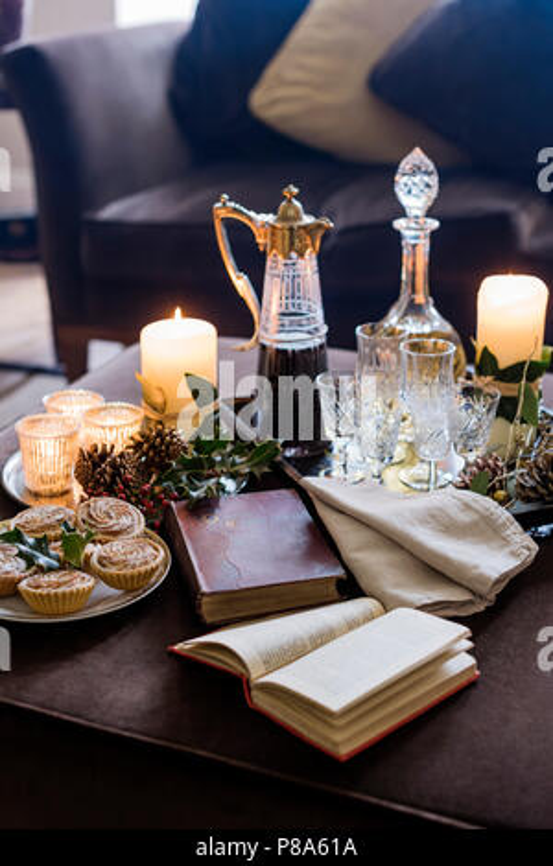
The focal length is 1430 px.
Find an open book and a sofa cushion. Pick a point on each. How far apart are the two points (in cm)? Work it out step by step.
Open book: pixel (341, 669), depth: about 113.7 cm
Sofa cushion: pixel (351, 253), depth: about 235.1 cm
Offset in the image plane: about 48.9 cm
Depth offset = 235.1 - 113.7 = 121.4 cm
Total distance = sqrt(offset in the image plane^2 + depth offset^2) = sqrt(48.9^2 + 121.4^2) = 130.9 cm
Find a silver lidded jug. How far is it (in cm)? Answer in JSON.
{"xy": [284, 315], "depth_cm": 149.9}
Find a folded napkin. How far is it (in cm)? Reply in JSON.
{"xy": [423, 544], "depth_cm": 127.4}
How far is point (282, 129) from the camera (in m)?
2.716
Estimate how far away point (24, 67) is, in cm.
246.4
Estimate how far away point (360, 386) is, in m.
1.439
